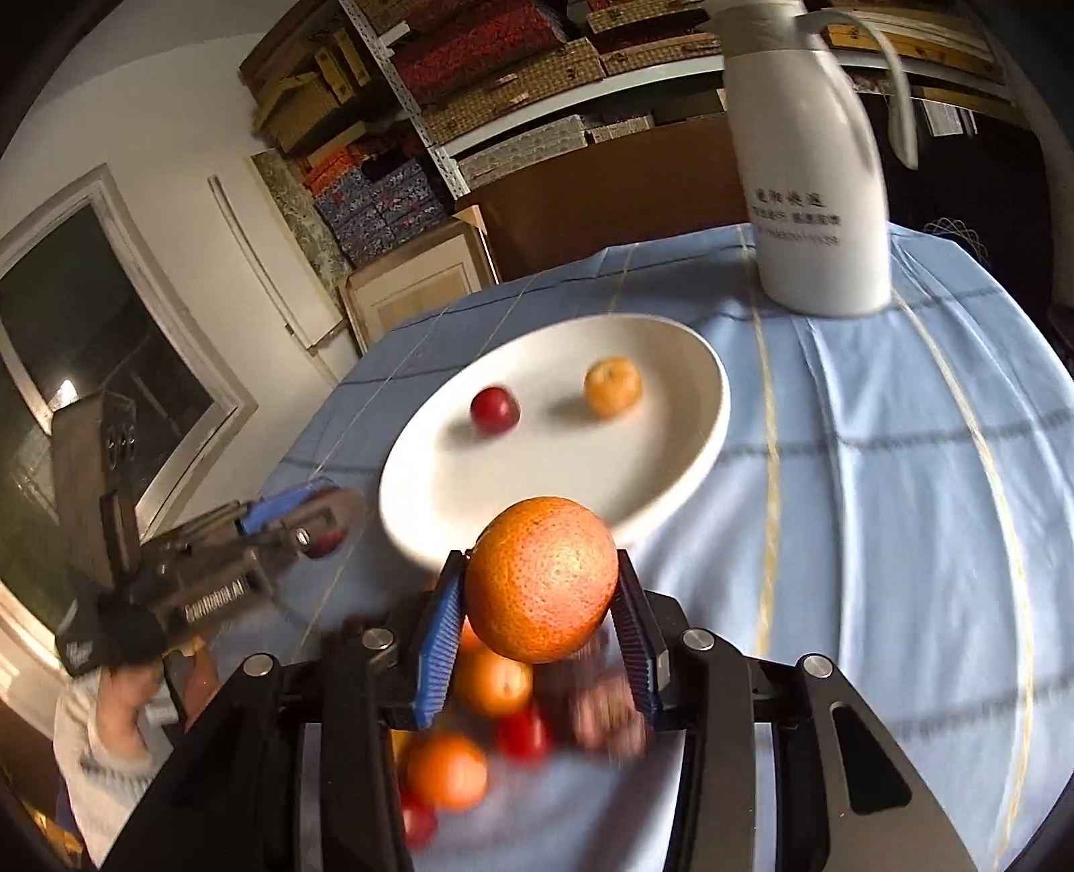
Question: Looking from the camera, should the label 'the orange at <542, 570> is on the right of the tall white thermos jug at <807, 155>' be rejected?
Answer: Yes

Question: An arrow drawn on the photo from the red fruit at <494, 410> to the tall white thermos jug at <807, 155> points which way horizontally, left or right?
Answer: Right

